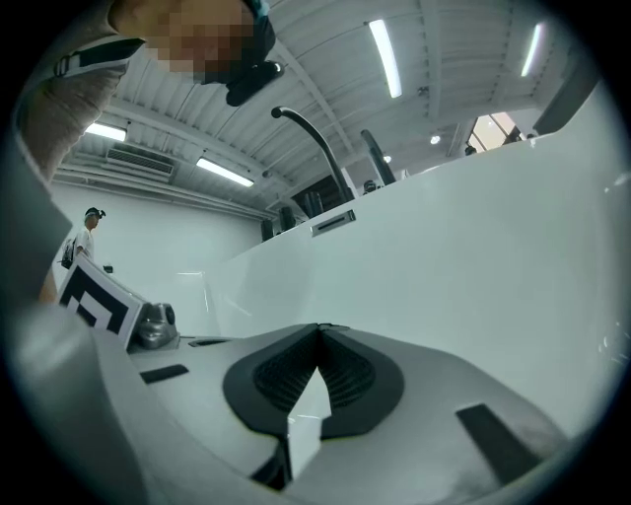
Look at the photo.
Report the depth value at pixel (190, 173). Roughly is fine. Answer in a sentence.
Relative to the camera, pixel (190, 173) sits at a depth of 223cm.
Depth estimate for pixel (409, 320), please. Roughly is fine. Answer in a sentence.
The distance between the camera and pixel (409, 320) comes out to 22cm.
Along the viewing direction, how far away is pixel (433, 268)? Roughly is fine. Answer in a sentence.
In this image, the depth of pixel (433, 268) is roughly 21cm.
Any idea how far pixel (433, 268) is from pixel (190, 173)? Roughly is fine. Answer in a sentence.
The Euclidean distance from pixel (433, 268) to pixel (190, 173) measures 374cm.
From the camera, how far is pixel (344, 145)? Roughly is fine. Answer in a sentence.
The depth at pixel (344, 145) is 273cm.
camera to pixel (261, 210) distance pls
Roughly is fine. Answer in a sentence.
Relative to the camera, pixel (261, 210) sits at a depth of 426cm.
